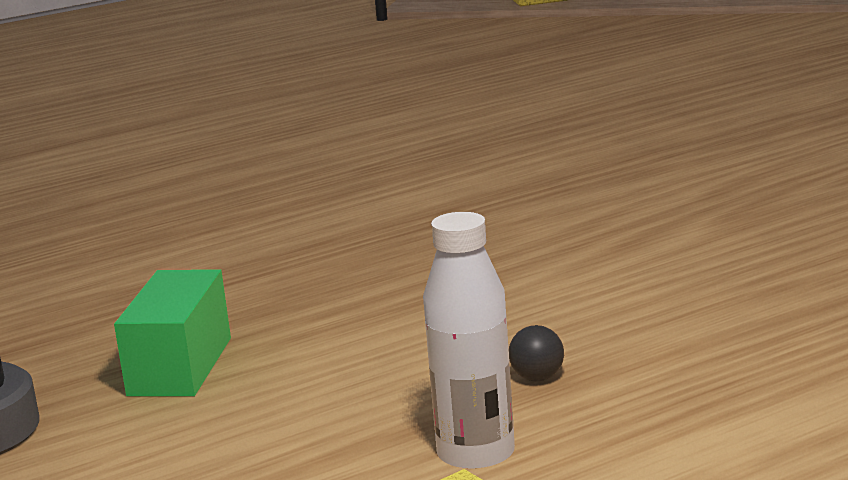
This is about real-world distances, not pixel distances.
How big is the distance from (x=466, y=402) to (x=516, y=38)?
3.293ft

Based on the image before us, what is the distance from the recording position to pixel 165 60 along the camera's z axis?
1847 mm

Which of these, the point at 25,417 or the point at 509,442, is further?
the point at 25,417

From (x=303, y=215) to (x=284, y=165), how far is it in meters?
0.14

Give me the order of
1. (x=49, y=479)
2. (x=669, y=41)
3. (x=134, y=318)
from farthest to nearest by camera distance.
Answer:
(x=669, y=41) → (x=134, y=318) → (x=49, y=479)

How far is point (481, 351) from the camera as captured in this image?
2.807 feet

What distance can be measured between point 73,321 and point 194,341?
0.17 metres

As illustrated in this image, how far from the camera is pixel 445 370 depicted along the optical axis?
863mm

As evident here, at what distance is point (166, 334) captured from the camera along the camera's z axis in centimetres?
98.2

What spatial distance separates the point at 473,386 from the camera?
2.829ft

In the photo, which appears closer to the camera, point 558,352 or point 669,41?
point 558,352

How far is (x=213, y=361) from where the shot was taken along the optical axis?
1.04 m

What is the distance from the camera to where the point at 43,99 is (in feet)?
5.65

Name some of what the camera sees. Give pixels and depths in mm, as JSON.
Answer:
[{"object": "ball", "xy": [536, 353], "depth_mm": 958}]

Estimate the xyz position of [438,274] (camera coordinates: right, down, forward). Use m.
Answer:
(0.008, 0.019, 0.850)

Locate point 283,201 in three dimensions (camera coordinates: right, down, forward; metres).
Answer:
(-0.124, -0.034, 1.338)

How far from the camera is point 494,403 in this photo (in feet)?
2.86

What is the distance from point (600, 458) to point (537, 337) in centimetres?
10.8
